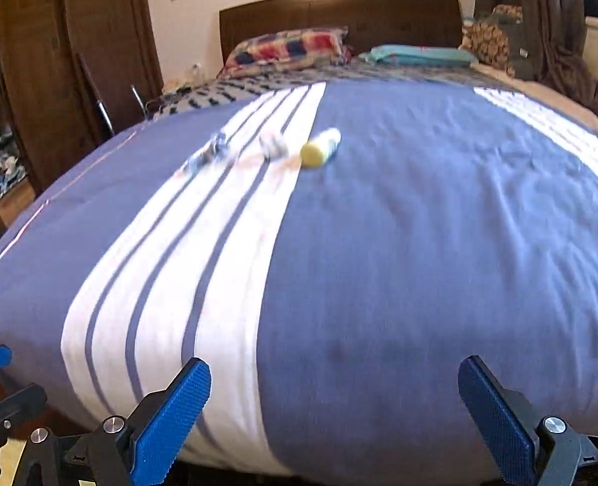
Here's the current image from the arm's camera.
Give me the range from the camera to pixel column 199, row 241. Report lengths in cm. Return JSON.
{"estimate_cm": 25.8}
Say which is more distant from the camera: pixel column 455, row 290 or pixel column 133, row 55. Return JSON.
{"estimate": "pixel column 133, row 55"}
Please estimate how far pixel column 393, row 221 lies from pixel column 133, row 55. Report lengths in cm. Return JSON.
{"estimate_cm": 221.8}
